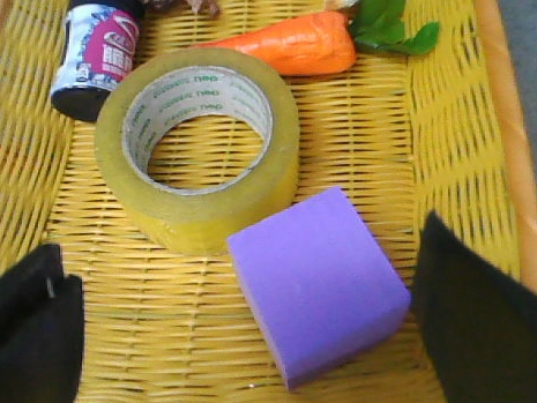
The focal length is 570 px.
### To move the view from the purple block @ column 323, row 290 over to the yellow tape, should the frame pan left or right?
left

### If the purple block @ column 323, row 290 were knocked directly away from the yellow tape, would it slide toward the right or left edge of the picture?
right

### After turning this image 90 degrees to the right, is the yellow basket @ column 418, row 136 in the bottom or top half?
bottom

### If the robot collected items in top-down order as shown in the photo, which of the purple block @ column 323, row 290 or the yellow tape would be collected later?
the purple block

